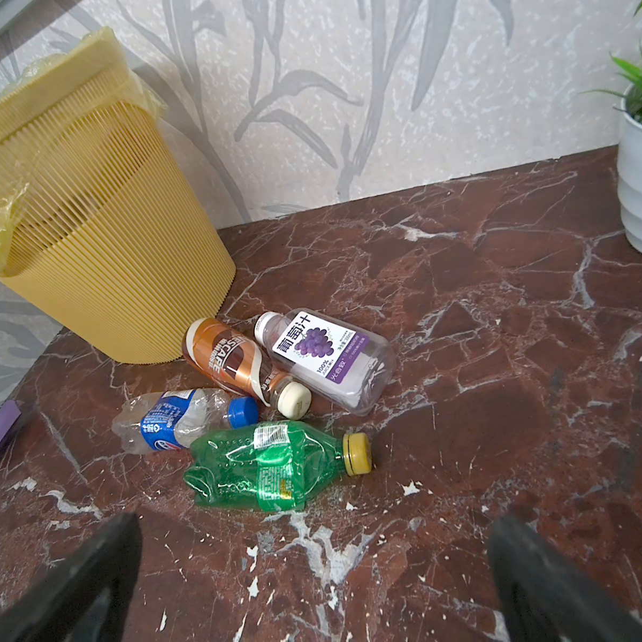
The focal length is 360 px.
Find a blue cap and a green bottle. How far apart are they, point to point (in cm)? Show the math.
Blue cap: pixel (242, 415), depth ≈ 35.4 cm
Green bottle: pixel (267, 466), depth ≈ 30.6 cm
Gap in the image plane ≈ 4.1 cm
Depth gap = 35.4 − 30.6 = 4.8 cm
Total distance = √(gap in the image plane² + depth gap²) = √(4.1² + 4.8²) = 6.3 cm
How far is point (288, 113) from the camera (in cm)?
53.0
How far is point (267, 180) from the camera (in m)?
0.622
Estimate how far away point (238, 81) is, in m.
0.518
